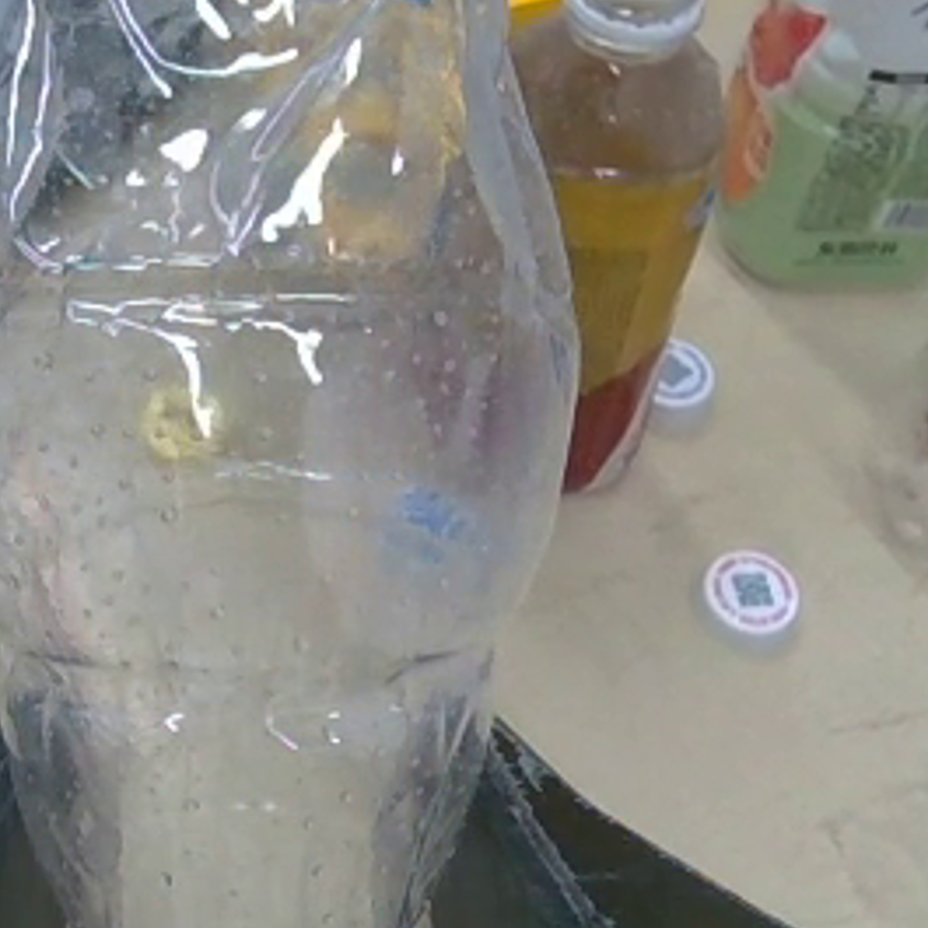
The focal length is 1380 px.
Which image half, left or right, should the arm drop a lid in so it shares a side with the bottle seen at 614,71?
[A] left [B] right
B
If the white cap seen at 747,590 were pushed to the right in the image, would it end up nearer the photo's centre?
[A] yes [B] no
B
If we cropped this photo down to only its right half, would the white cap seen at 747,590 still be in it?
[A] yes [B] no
A
